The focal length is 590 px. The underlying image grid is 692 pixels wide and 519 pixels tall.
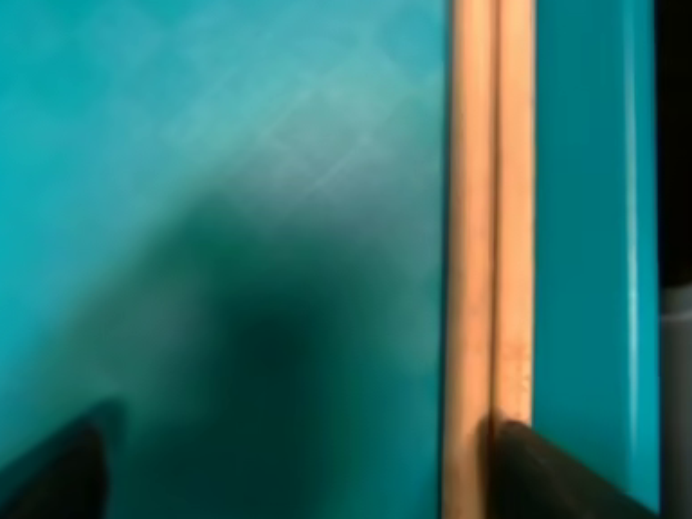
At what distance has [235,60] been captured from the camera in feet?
0.340

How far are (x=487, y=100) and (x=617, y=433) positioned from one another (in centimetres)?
6.0

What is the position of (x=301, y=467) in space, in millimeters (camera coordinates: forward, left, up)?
(104, 8, -37)

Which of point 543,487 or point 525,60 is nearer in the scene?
point 543,487

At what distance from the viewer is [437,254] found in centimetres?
10.8

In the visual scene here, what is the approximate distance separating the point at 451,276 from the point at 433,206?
0.013m

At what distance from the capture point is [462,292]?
10.6 cm

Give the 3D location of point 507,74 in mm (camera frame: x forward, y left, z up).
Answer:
(107, -29, 33)

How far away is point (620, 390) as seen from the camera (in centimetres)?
9.9

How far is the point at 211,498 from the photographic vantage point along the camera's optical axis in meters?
0.102

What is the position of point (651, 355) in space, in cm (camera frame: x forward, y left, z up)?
(9.7, -4.8, -1.5)

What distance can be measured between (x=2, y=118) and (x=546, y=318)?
0.103 meters

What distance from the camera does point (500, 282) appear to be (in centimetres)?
10.6

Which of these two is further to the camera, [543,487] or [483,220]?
[483,220]

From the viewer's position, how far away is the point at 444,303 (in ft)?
0.355

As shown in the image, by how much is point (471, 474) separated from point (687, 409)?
3.5 centimetres

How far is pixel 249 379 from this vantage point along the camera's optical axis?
103 millimetres

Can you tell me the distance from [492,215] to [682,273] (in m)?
0.031

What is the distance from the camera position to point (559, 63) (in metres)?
0.106

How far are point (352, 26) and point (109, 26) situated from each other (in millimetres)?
44

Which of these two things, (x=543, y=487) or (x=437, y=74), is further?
(x=437, y=74)
